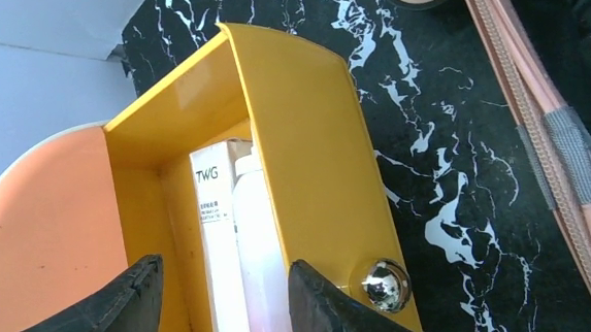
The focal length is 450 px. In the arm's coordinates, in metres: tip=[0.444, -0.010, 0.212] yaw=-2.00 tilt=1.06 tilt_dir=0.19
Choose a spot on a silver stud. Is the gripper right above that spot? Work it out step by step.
Silver stud: at (385, 283)
Spot straight below the gripper: (441, 223)
Offset right in the picture ~ 0.032 m (measured parallel to the ground, though from here the point appears left of the landing spot)
Offset up in the picture ~ -0.010 m
Picture right, in the arm's axes = (cos(yaw), sin(yaw)) = (cos(-2.00), sin(-2.00)) = (-0.416, -0.909)
Picture up, in the arm's axes = (-sin(yaw), cos(yaw)) = (0.909, -0.416)
Move = offset right * picture right + offset up * picture up = 0.032 * (-0.416, -0.909) + (-0.010) * (0.909, -0.416) = (-0.022, -0.025) m
New position = tip + move = (0.444, -0.010) + (-0.022, -0.025) = (0.422, -0.035) m
Length of the move = sqrt((-0.022)**2 + (-0.025)**2) = 0.033 m
Lined up (within 0.02 m)? 0.033 >= 0.02, so no
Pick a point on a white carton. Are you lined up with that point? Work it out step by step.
White carton: at (211, 161)
Spot straight below the gripper: (441, 223)
Offset right in the picture ~ -0.073 m
Offset up in the picture ~ 0.037 m
Picture right, in the arm's axes = (cos(yaw), sin(yaw)) = (cos(-2.00), sin(-2.00)) = (-0.416, -0.909)
Picture up, in the arm's axes = (-sin(yaw), cos(yaw)) = (0.909, -0.416)
Move = offset right * picture right + offset up * picture up = -0.073 * (-0.416, -0.909) + 0.037 * (0.909, -0.416) = (0.064, 0.051) m
New position = tip + move = (0.444, -0.010) + (0.064, 0.051) = (0.508, 0.041) m
Length of the move = sqrt(0.064**2 + 0.051**2) = 0.082 m
Lined up (within 0.02 m)? 0.082 >= 0.02, so no
